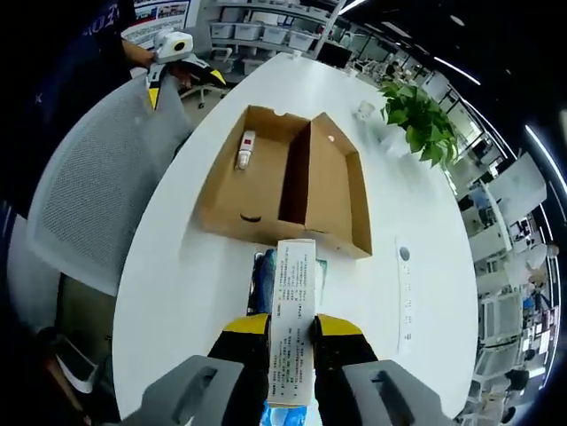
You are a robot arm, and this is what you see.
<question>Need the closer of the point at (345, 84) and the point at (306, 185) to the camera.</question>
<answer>point at (306, 185)</answer>
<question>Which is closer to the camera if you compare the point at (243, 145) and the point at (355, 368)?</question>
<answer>point at (355, 368)</answer>
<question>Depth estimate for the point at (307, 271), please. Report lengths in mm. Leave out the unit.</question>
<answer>120</answer>
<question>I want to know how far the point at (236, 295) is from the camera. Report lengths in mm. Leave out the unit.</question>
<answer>274</answer>
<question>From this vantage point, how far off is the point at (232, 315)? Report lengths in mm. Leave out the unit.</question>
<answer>258</answer>
